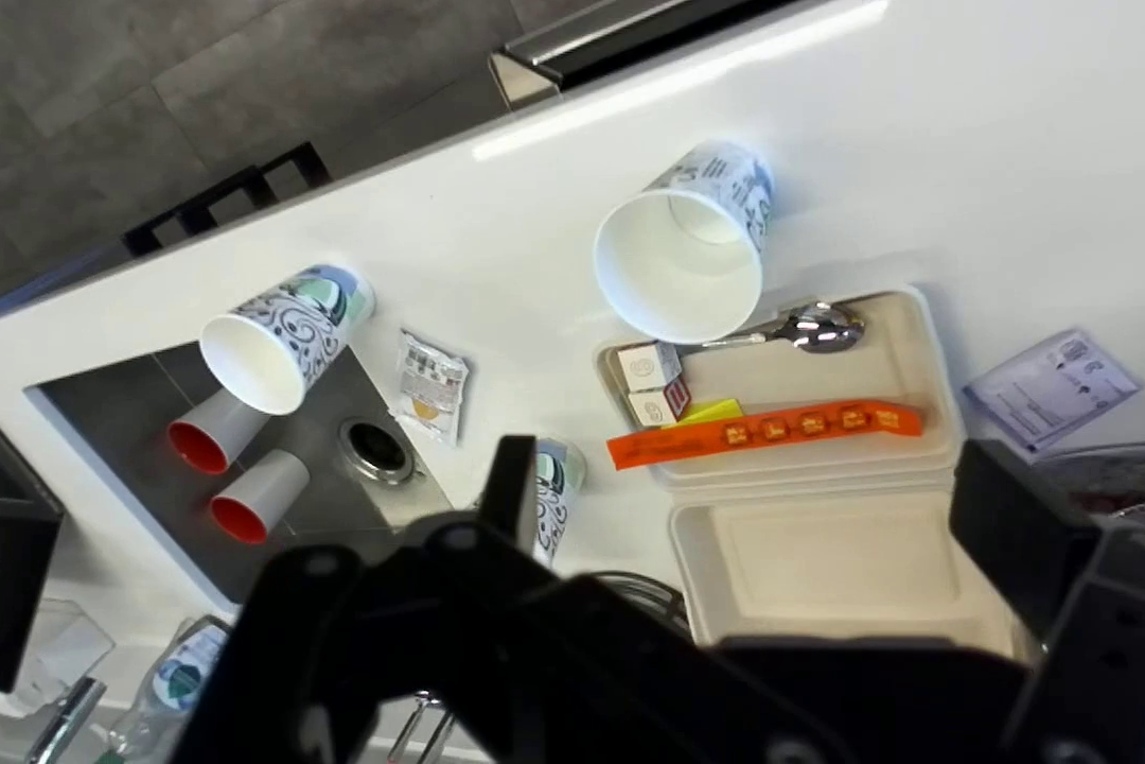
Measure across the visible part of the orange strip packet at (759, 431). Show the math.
Physical size ≈ 22.4 cm
Edges: (608, 449), (925, 413)
Apparent size = √((925 - 608)² + (449 - 413)²) = 319 px
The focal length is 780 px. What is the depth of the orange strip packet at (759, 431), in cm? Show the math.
Depth = focal length × physical size / apparent size = 780 × 22.4 / 319 = 54.8 cm
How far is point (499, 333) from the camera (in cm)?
61.2
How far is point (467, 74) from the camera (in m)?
1.448
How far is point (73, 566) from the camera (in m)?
1.223
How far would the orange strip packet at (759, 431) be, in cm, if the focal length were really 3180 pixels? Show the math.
Depth = focal length × physical size / apparent size = 3180 × 22.4 / 319 = 223.3 cm
